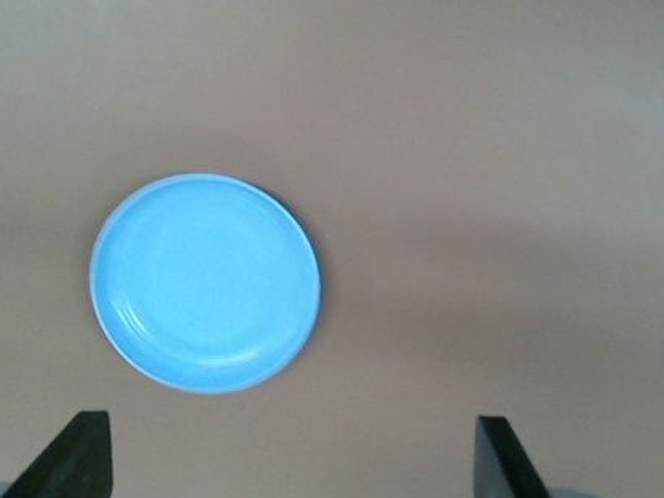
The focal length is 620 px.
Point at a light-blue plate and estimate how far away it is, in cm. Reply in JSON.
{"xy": [205, 278], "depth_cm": 55.5}
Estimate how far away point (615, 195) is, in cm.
55.3
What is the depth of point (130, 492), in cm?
59.8
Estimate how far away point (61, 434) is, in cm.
13.3
